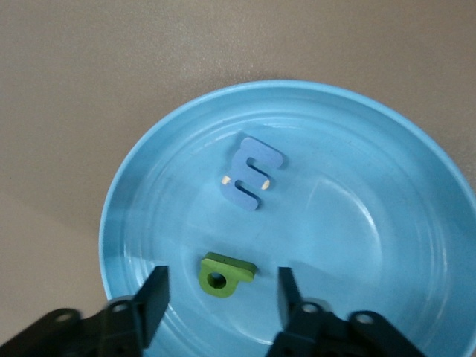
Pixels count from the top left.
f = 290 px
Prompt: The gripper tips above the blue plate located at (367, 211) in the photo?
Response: No.

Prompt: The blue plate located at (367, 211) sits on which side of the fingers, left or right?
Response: For alignment with the blue plate located at (367, 211), the direction of travel is right.

